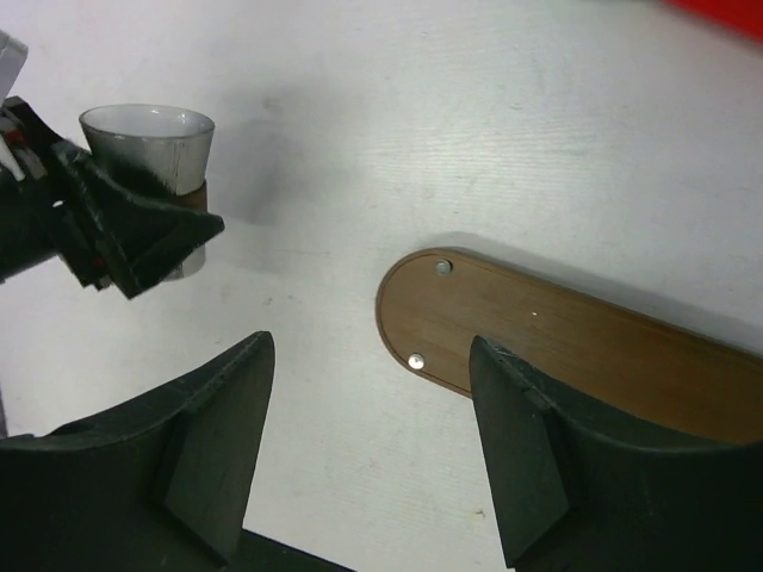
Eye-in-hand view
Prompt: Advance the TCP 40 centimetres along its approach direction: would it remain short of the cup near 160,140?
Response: No

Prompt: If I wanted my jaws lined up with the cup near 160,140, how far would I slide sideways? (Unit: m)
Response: Probably 0.132 metres to the left.

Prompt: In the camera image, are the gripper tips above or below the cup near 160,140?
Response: The gripper tips appear below the cup near 160,140 in the camera image.

